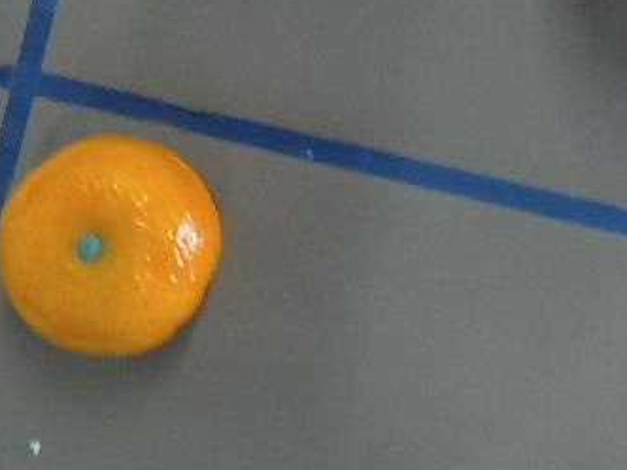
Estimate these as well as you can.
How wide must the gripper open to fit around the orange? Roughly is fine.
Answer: 3 in or so.
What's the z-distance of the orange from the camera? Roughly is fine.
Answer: Somewhere near 11 in.
